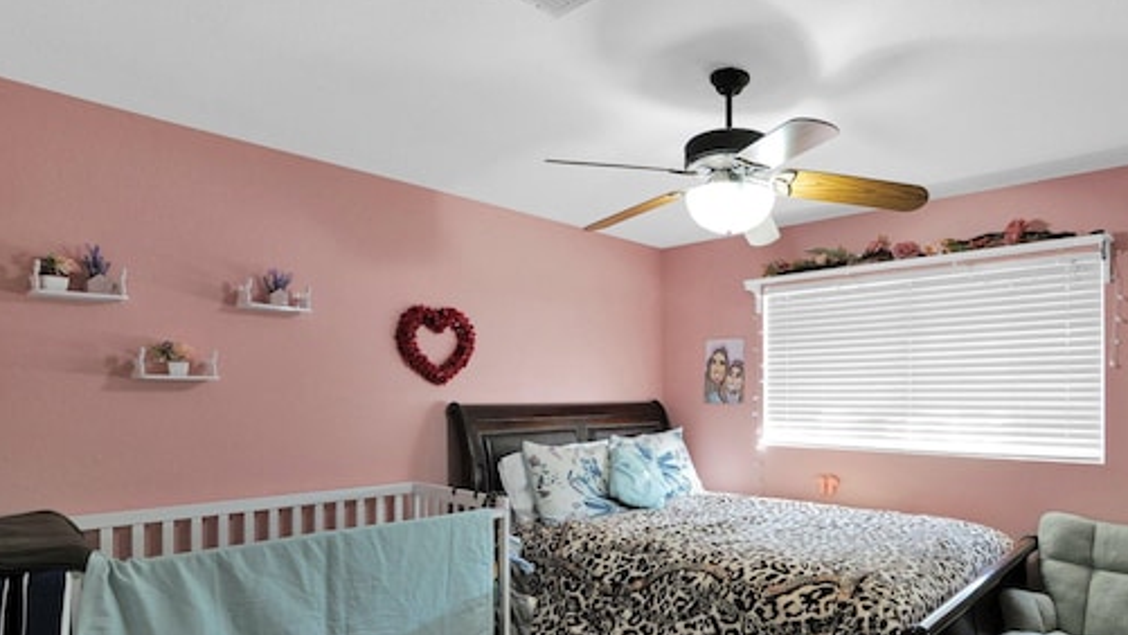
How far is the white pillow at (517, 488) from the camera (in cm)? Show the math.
Edge pixels: (507, 454), (528, 523)
Actual span ≈ 36.5 cm
Span in the image = sqrt((528 - 507)^2 + (523 - 454)^2) = 72 px
Focal length ≈ 660 px
Depth = focal length * actual span / span in the image = 660 * 36.5 / 72 = 334.6 cm
